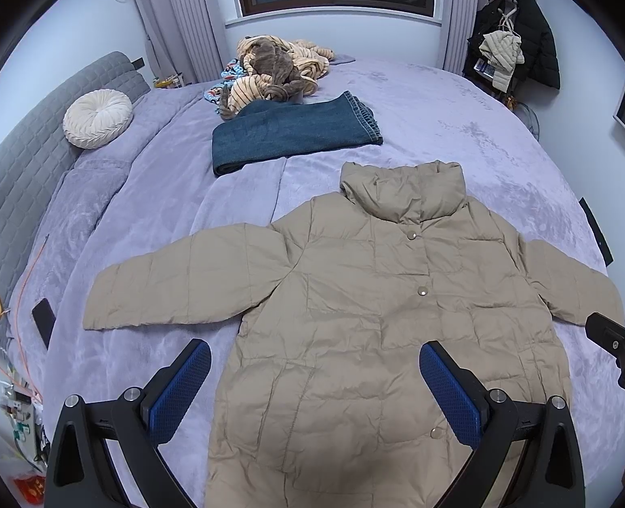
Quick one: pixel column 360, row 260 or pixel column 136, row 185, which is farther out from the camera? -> Pixel column 136, row 185.
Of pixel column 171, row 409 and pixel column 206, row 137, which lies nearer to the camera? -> Pixel column 171, row 409.
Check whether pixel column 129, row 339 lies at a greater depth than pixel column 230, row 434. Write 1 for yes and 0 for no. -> 1
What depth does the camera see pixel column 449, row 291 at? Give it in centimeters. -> Roughly 34.3 centimetres.
